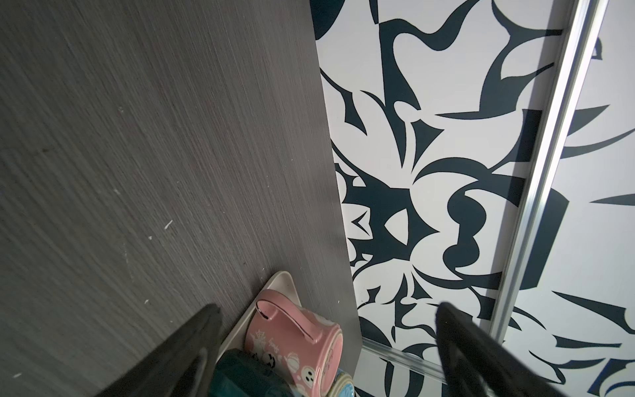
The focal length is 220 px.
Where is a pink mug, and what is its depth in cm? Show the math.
Pixel: (292, 338)
Opposite edges: (250, 322), (337, 369)
Span in the image = √((337 - 250)² + (369 - 322)²) = 99 px
True span ≈ 14.0 cm
Distance from the camera = focal length × true span / span in the image = 220 × 14.0 / 99 = 31.1 cm
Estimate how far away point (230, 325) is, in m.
0.299
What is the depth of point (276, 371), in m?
0.291
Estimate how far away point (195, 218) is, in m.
0.245
